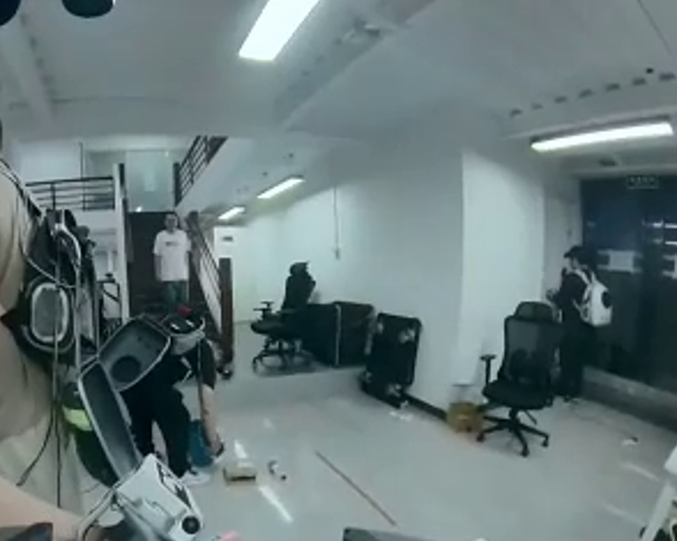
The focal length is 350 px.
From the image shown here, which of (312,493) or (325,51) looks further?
(325,51)

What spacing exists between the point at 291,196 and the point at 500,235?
9.457ft

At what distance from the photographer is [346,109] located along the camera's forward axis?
3275 millimetres

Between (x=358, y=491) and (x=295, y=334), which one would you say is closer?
(x=358, y=491)

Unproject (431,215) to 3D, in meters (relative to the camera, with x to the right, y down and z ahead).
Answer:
(0.853, -0.508, 3.478)

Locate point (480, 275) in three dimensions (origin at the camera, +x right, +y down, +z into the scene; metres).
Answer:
(1.249, 0.008, 3.306)

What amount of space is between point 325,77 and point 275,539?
2897 millimetres

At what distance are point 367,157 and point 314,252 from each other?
1.401m

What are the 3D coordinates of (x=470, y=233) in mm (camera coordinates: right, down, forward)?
(1136, -333, 3250)

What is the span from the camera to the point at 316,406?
10.669 ft

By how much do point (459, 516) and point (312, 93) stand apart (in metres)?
2.942

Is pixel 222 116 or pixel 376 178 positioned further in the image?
pixel 376 178

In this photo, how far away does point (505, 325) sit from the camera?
3.234 m

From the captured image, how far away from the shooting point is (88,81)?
2067 mm

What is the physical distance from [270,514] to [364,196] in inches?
132.55

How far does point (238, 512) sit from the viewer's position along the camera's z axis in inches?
62.27

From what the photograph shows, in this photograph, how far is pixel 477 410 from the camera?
3.099m

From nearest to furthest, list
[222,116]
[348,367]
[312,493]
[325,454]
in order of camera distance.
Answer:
1. [312,493]
2. [325,454]
3. [222,116]
4. [348,367]

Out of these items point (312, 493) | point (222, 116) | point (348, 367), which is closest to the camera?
point (312, 493)

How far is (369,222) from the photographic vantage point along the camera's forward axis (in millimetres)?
4112

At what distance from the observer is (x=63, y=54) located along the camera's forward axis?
1.680 m

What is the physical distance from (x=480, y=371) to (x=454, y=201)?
1500 mm

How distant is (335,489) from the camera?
1.951 metres
